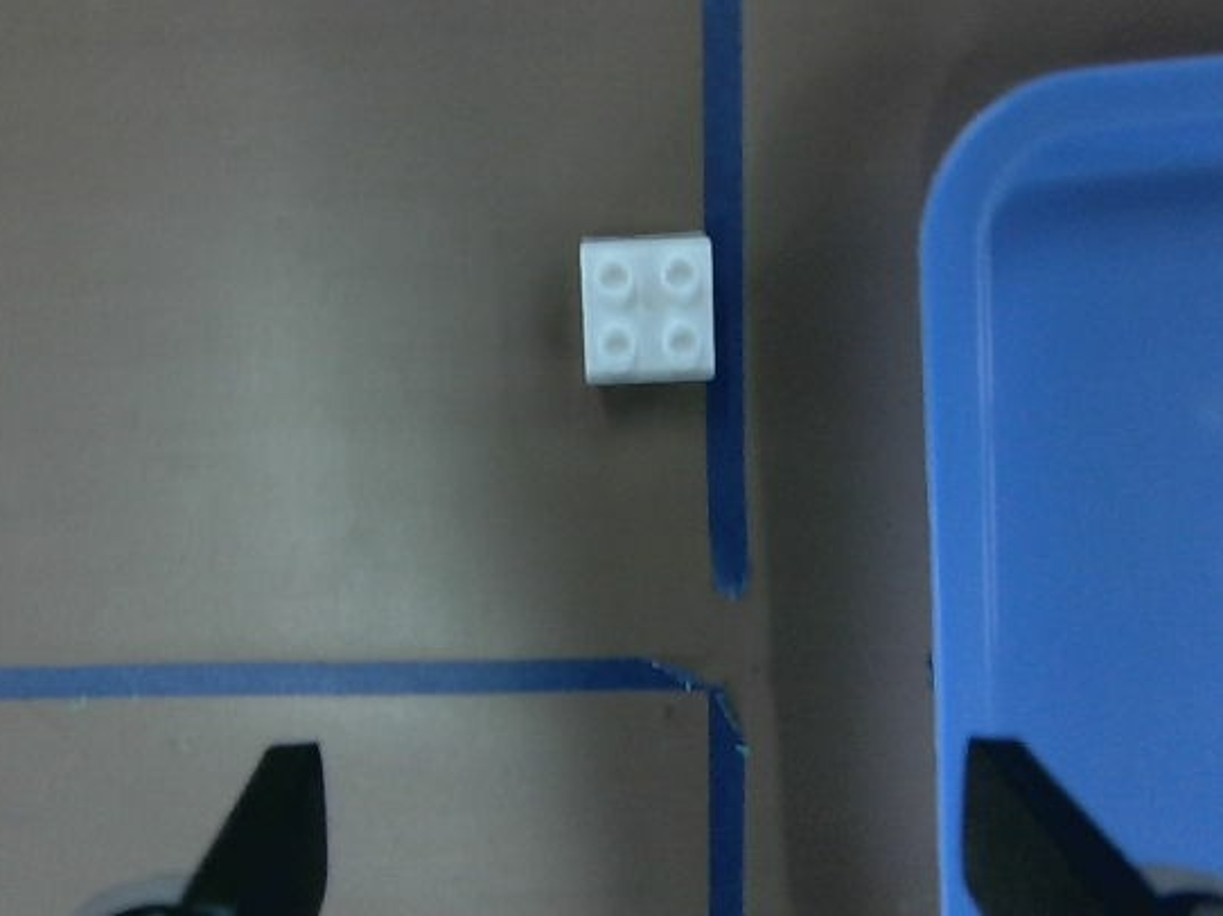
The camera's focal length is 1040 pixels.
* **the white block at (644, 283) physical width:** 32 mm
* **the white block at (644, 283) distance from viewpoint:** 260 mm
